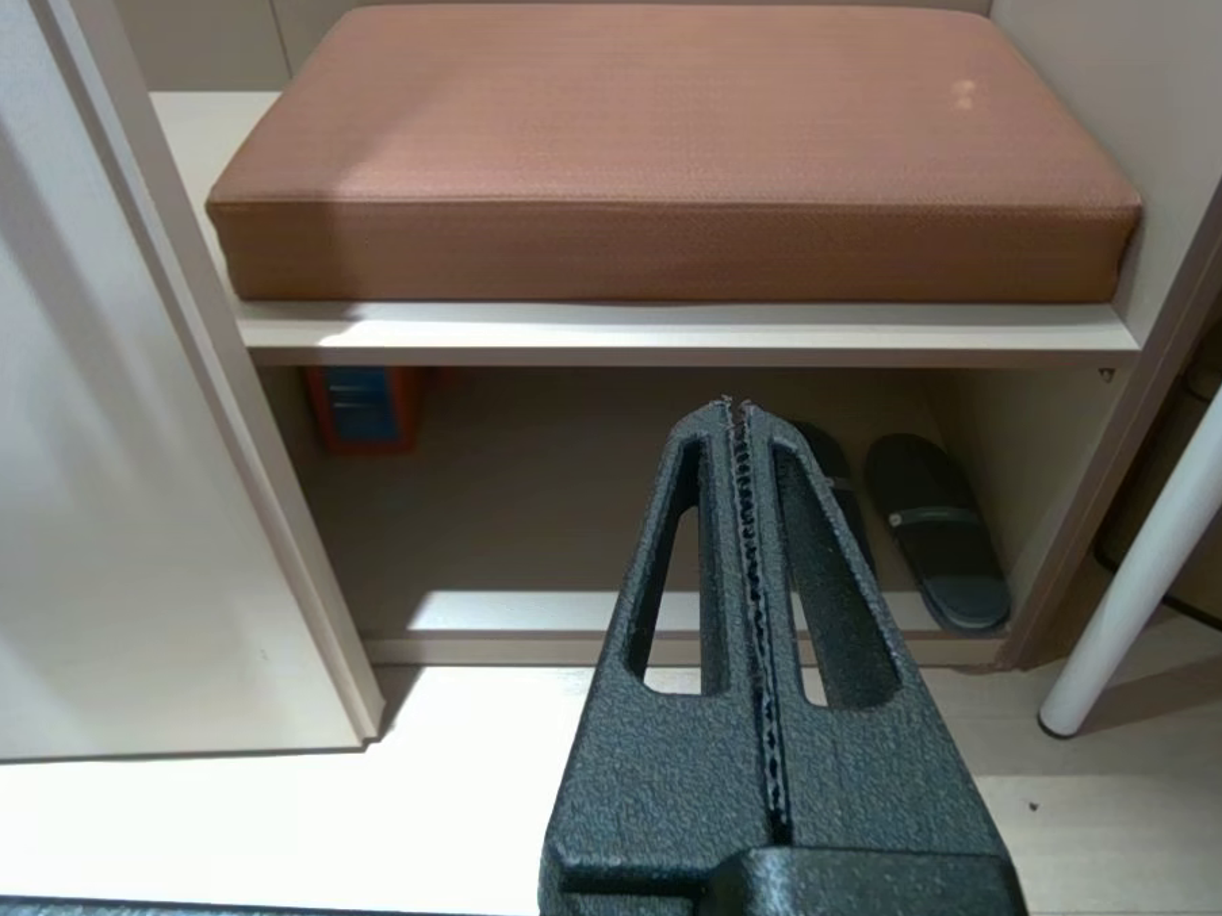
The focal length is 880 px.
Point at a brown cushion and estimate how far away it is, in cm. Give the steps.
Location: (509, 153)
Edges: (239, 151), (1105, 153)
Apparent span = √((1105 - 239)² + (153 - 151)²) = 866 px
True span ≈ 66.6 cm
Distance from the camera = focal length · true span / apparent span = 880 · 66.6 / 866 = 67.7 cm
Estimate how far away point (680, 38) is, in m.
0.838
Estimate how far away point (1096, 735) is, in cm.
86.6
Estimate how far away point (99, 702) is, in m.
0.787
